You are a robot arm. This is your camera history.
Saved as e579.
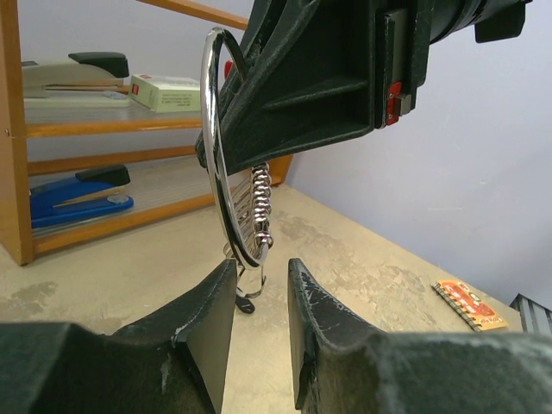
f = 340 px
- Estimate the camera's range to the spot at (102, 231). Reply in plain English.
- The spot at (102, 231) lies at roughly 42.1 cm from the camera.
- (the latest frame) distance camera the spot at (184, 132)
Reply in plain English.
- The photo places the spot at (184, 132) at a depth of 72.6 cm.
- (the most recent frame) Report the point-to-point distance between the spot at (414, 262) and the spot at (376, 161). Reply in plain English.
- The spot at (414, 262) and the spot at (376, 161) sit about 21.3 cm from each other.
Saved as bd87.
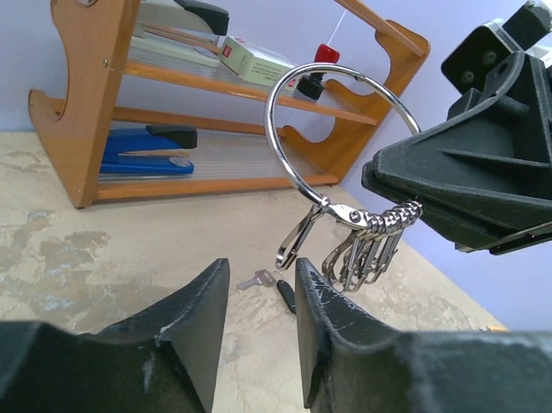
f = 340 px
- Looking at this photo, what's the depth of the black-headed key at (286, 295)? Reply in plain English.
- The z-distance from the camera to the black-headed key at (286, 295) is 37.8 cm.
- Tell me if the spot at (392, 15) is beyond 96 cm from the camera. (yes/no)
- No.
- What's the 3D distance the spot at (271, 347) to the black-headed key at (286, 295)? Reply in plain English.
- The vector from the spot at (271, 347) to the black-headed key at (286, 295) has a length of 6.8 cm.
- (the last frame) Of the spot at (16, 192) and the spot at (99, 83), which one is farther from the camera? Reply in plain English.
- In terms of distance to the camera, between the spot at (99, 83) and the spot at (16, 192) the larger belongs to the spot at (16, 192).
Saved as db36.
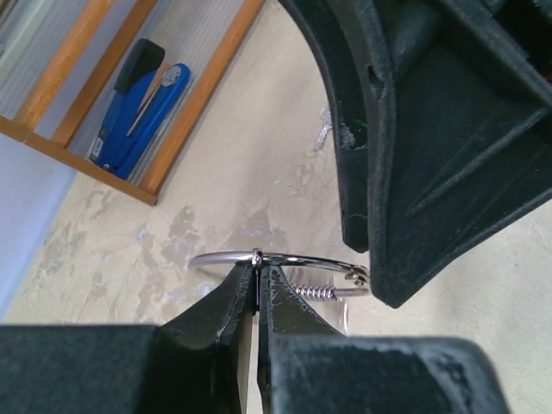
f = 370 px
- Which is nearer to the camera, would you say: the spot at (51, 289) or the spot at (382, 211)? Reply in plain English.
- Of the spot at (51, 289) and the spot at (382, 211), the one in front from the camera's view is the spot at (382, 211).
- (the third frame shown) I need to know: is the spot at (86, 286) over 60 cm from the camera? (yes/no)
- No.
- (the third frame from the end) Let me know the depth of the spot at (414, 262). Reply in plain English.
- The camera depth at the spot at (414, 262) is 63.6 cm.
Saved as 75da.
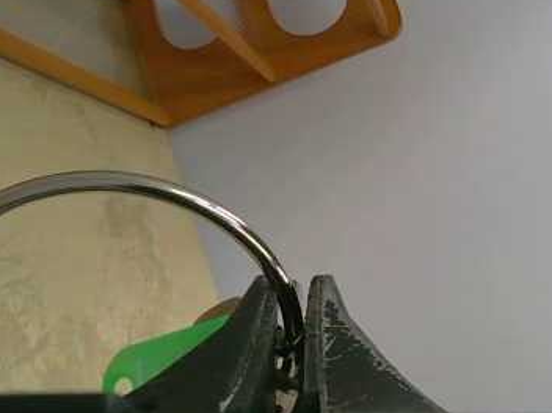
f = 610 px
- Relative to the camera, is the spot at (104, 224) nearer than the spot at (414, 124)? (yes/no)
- Yes.
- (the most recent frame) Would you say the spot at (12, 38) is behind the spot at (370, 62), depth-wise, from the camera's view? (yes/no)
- No.
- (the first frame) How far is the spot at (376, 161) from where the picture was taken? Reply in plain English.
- The camera depth at the spot at (376, 161) is 68.5 cm.
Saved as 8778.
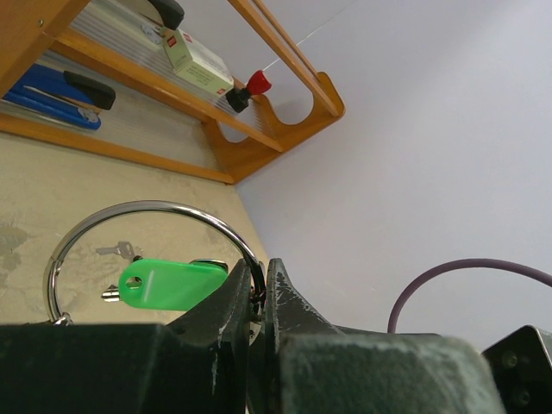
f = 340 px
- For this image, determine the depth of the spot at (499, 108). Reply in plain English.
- The spot at (499, 108) appears at a camera distance of 63.5 cm.
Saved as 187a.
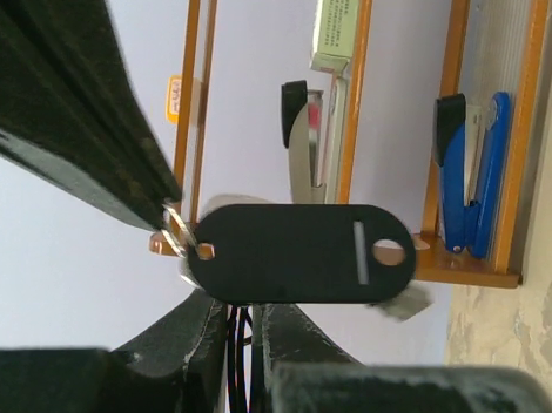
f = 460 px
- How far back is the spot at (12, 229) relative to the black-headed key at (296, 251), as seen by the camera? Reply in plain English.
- Relative to the black-headed key at (296, 251), the spot at (12, 229) is further back by 46.2 cm.
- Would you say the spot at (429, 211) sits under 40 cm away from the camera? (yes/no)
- No.
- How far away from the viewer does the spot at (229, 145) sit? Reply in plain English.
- Measured from the camera, the spot at (229, 145) is 55.4 cm away.
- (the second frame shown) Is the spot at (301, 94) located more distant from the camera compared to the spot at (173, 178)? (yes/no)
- Yes.
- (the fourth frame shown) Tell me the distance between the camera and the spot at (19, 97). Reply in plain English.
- Relative to the camera, the spot at (19, 97) sits at a depth of 51.0 cm.
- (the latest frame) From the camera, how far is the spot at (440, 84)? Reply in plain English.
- The depth of the spot at (440, 84) is 54.8 cm.
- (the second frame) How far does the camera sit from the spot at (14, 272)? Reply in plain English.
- The distance from the camera to the spot at (14, 272) is 26.1 cm.
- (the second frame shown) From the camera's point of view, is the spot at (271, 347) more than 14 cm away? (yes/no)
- Yes.
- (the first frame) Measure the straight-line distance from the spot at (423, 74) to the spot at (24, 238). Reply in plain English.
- In the real scene, the spot at (423, 74) and the spot at (24, 238) are separated by 38.8 cm, point to point.
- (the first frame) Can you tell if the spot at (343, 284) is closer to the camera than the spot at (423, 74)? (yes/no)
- No.
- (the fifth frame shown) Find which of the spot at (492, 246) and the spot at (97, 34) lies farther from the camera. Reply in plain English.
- Of the spot at (492, 246) and the spot at (97, 34), the one farther from the camera is the spot at (492, 246).
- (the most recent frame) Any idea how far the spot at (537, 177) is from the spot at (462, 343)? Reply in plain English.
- The actual distance between the spot at (537, 177) and the spot at (462, 343) is close to 19.7 cm.
